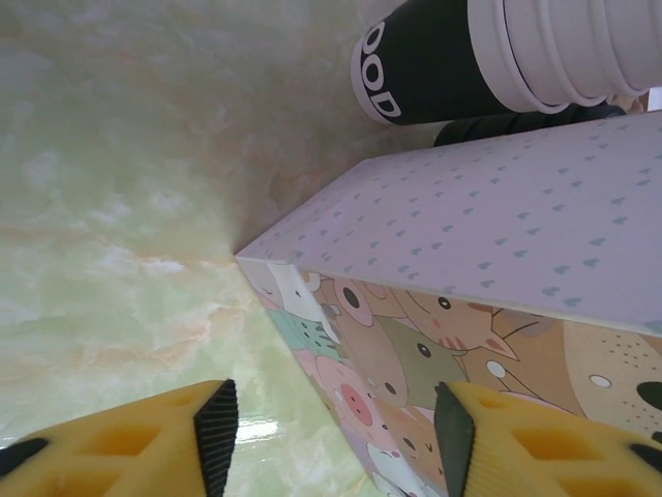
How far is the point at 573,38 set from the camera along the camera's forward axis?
0.154 metres

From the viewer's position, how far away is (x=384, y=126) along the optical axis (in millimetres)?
279

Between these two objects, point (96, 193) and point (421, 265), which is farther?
point (96, 193)

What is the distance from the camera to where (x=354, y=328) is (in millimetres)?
161

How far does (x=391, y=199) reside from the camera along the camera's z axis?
0.181 m

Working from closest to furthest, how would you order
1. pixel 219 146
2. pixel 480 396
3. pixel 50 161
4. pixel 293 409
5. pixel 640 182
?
pixel 480 396
pixel 640 182
pixel 50 161
pixel 219 146
pixel 293 409

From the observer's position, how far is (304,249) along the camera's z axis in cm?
17.7

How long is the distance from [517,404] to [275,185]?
7.05 inches

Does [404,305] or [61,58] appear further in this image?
[61,58]

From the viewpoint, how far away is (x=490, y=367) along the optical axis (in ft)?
0.374

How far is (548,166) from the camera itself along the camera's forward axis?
14.1cm

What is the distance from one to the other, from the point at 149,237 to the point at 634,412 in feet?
0.614

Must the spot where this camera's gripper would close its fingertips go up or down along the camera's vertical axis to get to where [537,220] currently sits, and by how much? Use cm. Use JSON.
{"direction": "up", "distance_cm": 3.8}

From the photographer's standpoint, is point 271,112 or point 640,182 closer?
point 640,182

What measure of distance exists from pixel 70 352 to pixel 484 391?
0.557 feet

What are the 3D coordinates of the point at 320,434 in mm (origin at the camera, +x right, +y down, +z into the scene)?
(-7, 118, 257)

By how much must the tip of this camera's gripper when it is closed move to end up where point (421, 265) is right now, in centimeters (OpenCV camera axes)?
(2.7, -2.4, 3.0)

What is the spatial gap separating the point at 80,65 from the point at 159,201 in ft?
0.210

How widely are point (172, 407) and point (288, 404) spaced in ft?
0.585

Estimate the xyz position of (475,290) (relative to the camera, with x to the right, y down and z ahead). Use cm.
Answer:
(3.7, 1.1, 10.4)

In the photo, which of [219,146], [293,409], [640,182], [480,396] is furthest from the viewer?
[293,409]

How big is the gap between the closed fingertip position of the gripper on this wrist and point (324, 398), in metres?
0.166

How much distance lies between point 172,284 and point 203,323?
0.026 meters

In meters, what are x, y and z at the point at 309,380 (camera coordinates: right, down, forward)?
(-0.013, 0.081, 0.248)

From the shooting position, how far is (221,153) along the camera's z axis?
210mm

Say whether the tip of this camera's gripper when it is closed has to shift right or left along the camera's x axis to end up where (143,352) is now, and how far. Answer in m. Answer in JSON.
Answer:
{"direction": "left", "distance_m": 0.090}

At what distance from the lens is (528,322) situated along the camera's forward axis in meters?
0.094
